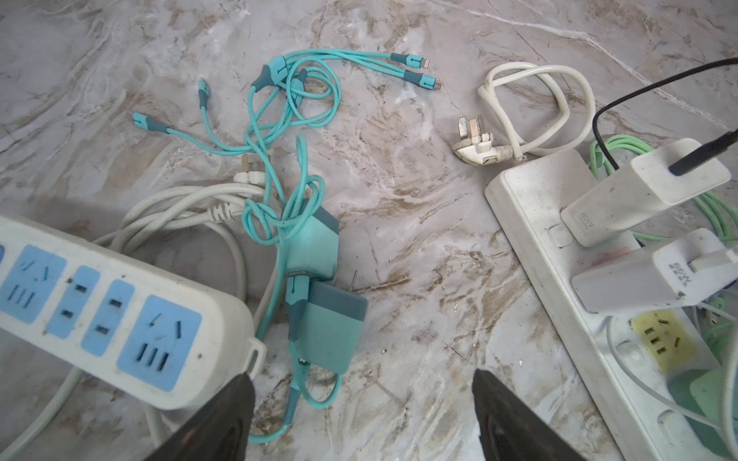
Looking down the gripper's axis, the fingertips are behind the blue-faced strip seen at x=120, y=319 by 0.035 meters.
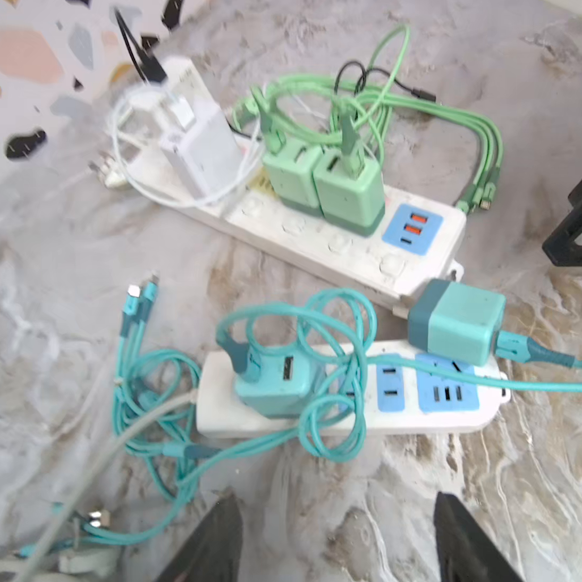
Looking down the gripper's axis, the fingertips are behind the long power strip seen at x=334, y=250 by 0.183 meters.
